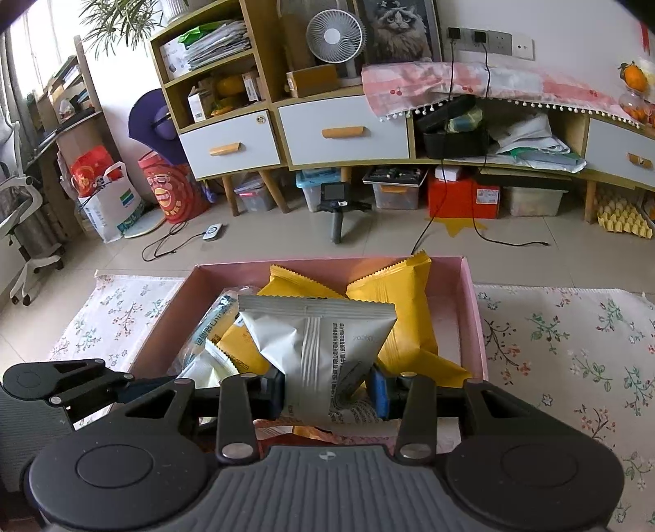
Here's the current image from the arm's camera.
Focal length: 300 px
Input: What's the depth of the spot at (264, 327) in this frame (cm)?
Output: 12.9
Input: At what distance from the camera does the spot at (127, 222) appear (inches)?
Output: 52.1
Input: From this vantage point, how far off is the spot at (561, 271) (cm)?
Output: 64.9
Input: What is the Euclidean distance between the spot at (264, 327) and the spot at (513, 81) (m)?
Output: 0.889
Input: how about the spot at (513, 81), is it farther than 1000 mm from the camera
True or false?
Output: False.
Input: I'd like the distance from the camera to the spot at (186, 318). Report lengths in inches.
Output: 10.4
